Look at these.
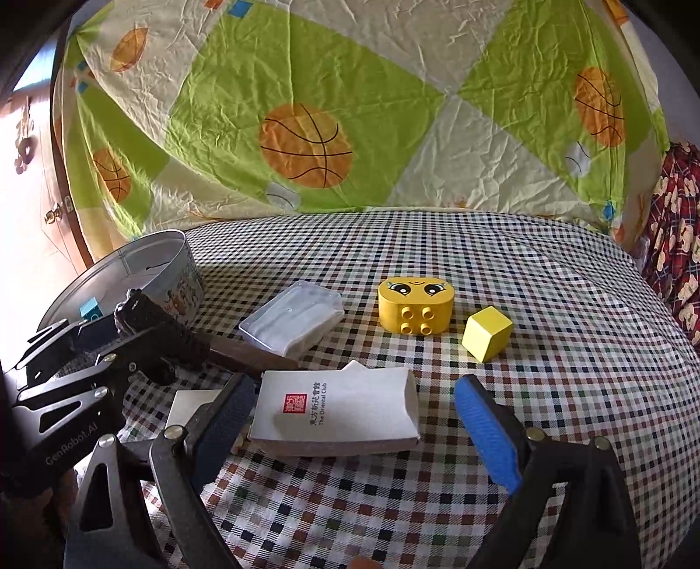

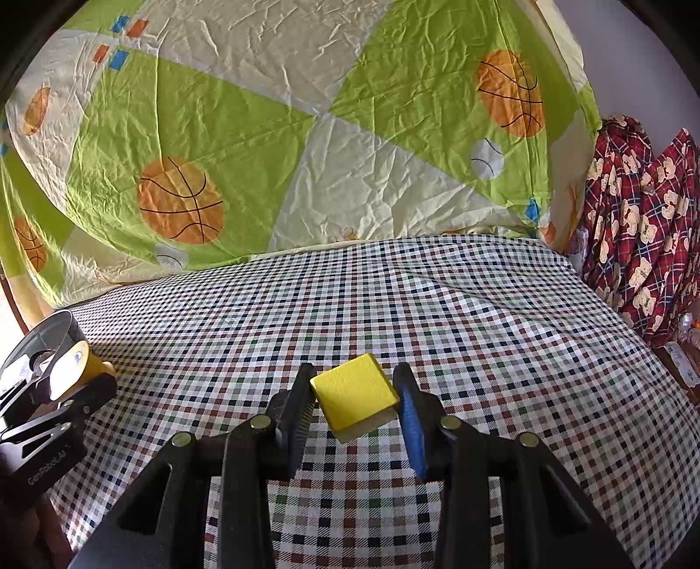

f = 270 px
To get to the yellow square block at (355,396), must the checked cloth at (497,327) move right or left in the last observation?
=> left
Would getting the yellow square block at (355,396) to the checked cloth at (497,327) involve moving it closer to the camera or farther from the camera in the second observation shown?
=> farther
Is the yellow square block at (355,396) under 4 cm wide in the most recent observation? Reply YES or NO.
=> YES
